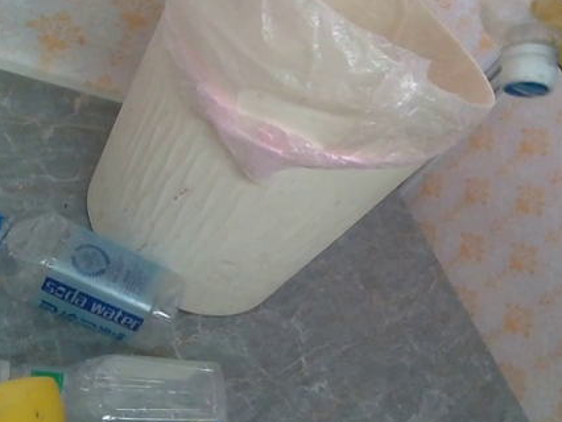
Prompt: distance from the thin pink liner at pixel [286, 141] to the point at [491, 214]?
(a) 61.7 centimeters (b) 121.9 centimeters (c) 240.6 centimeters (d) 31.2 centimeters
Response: a

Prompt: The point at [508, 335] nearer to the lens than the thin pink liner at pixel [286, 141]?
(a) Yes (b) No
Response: b

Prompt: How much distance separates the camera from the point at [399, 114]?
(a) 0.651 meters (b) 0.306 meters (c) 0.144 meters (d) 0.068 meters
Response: b

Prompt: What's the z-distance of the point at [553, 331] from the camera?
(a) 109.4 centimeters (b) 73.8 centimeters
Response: b

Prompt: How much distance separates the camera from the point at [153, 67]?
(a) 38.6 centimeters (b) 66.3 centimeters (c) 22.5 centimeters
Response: a

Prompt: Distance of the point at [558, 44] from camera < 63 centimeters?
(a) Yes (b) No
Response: a

